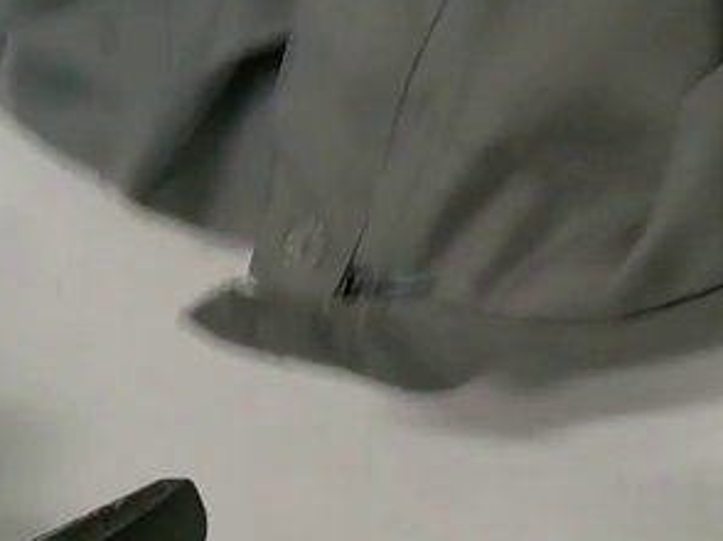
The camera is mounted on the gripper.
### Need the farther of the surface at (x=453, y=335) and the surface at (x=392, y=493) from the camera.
surface at (x=392, y=493)

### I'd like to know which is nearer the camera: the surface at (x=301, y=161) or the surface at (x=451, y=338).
surface at (x=451, y=338)

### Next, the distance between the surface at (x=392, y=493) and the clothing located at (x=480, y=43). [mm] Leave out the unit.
148

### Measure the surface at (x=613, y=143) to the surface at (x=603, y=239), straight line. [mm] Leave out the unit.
24

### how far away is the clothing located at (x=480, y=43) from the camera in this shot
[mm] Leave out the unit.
253

